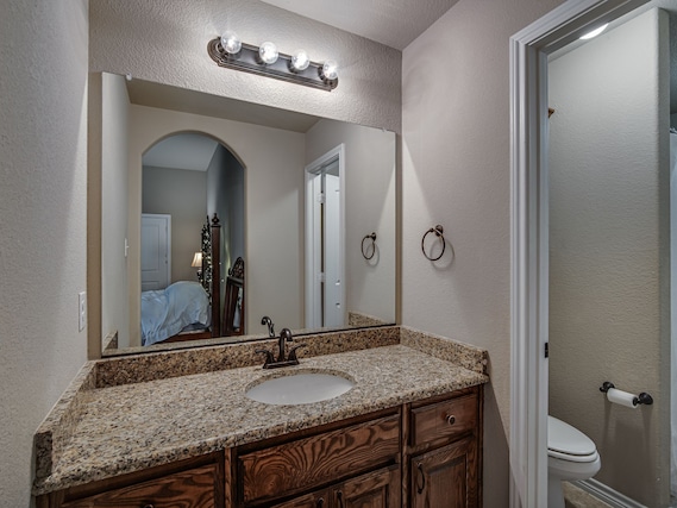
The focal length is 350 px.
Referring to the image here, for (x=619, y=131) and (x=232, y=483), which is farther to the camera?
(x=619, y=131)

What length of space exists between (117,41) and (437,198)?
1.45 metres

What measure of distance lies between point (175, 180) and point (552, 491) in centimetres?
223

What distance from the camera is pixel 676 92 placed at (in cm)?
256

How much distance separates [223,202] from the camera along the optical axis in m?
1.58

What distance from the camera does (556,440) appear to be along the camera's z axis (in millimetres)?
1659

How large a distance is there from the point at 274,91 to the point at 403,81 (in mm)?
742

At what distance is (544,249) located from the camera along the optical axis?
4.21ft

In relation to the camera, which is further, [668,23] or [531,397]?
[668,23]

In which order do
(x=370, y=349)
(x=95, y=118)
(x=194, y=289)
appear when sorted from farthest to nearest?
(x=370, y=349) → (x=194, y=289) → (x=95, y=118)

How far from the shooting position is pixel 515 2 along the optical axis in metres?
1.32

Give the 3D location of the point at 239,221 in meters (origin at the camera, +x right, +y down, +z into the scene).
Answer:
(-0.45, -0.15, 1.61)

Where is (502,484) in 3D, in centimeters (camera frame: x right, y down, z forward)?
(65, 91, 138)

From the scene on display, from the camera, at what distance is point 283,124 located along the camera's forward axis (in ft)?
5.52

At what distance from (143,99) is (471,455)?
1944 millimetres

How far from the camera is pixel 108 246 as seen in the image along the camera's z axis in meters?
1.30

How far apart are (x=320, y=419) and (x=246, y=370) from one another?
1.69 feet

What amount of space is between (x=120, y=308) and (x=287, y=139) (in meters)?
1.04

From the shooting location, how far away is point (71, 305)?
1.04 metres

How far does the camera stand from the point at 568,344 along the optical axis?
2.12 m

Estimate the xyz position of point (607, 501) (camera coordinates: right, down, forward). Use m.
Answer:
(1.47, 1.35, 1.90)

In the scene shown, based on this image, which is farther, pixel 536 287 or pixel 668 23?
pixel 668 23

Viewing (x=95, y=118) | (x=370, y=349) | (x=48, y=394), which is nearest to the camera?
(x=48, y=394)
